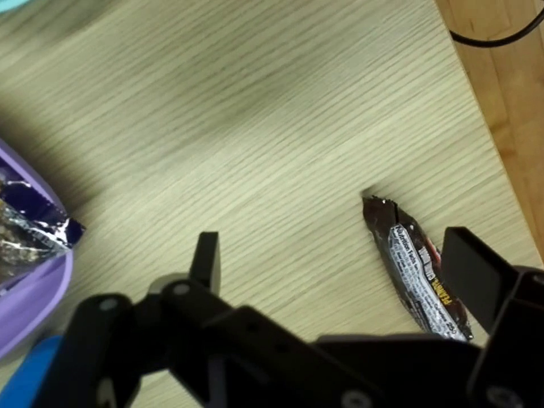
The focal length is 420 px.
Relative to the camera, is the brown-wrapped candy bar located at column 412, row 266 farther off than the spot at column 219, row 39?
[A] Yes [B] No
[A] Yes
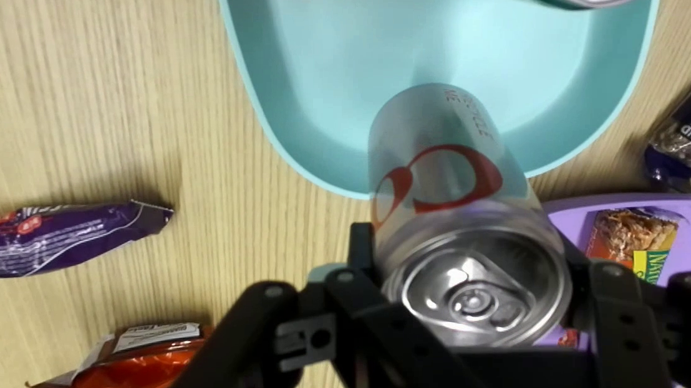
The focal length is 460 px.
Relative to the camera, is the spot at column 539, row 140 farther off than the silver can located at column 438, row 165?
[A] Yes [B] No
[A] Yes
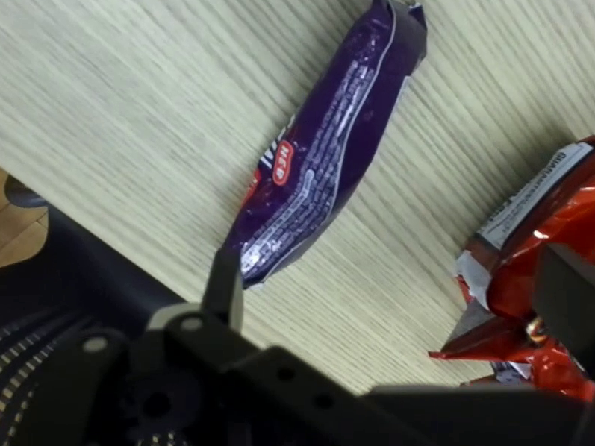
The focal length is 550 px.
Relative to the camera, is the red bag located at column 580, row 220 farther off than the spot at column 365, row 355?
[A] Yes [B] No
[B] No
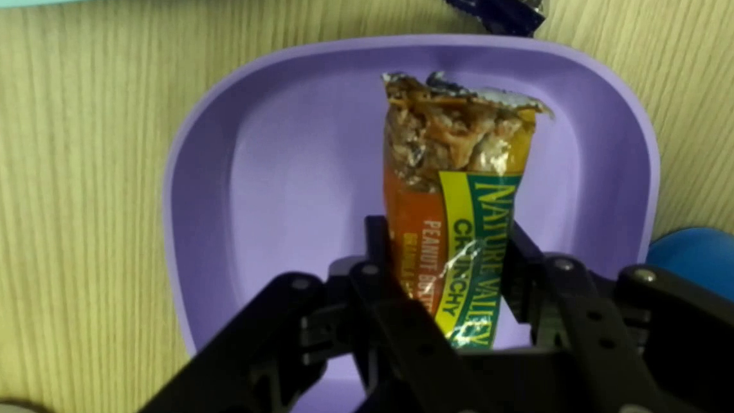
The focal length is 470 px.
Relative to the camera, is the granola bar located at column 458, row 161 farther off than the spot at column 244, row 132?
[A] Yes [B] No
[B] No
